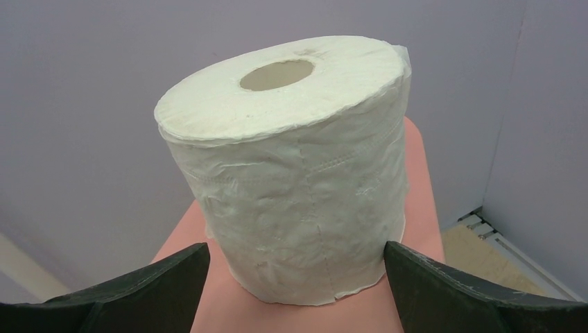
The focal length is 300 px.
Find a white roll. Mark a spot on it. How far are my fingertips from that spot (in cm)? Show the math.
Where the fingertips would meet: pixel (294, 244), depth ≈ 14.6 cm
White roll: pixel (280, 121), depth ≈ 9.1 cm
Ahead = object depth − fingertip depth = 9.1 − 14.6 = -5.5 cm
Right of the fingertips ≈ -0.3 cm
Down from the fingertips ≈ -5.1 cm
Straight-line distance = √(ahead² + right² + down²) = √((-5.5)² + (-0.3)² + (-5.1)²) = 7.5 cm
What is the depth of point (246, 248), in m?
0.123
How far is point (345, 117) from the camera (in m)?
0.092
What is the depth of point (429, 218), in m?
0.181
